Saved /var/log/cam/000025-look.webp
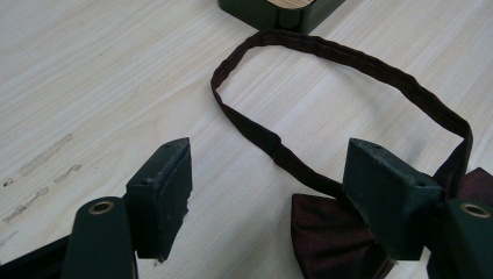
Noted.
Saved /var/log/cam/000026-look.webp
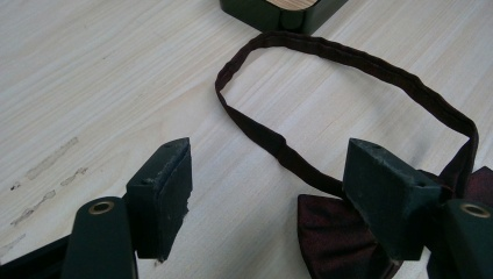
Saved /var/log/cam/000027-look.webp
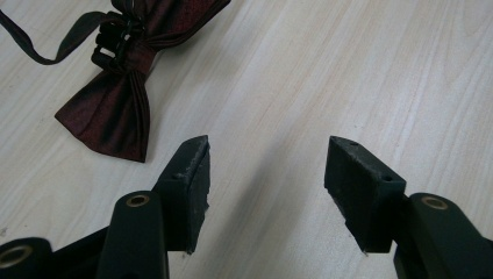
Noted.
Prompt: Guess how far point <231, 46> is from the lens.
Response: 167 millimeters

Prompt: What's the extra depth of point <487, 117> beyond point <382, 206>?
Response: 85 millimeters

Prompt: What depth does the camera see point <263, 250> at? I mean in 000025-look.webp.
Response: 136 millimeters

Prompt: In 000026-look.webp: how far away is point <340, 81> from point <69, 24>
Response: 253 millimeters

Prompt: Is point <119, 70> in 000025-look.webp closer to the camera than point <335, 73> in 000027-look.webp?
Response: nope

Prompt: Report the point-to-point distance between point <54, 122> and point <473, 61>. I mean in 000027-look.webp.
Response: 271 millimeters

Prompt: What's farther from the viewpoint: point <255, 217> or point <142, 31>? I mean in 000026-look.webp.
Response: point <142, 31>

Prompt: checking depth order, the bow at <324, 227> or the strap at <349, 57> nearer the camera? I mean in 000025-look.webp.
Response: the bow

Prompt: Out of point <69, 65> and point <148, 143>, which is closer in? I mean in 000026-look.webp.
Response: point <148, 143>

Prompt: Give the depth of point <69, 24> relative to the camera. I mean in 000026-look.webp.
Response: 239 millimeters

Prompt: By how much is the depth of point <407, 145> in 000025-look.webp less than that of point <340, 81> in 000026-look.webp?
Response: 27 millimeters

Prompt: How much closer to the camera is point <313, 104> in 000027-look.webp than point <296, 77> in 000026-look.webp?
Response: 33 millimeters

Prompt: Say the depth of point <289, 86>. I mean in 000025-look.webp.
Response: 185 millimeters

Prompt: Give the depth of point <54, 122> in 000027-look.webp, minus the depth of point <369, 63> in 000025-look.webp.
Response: -26 millimeters

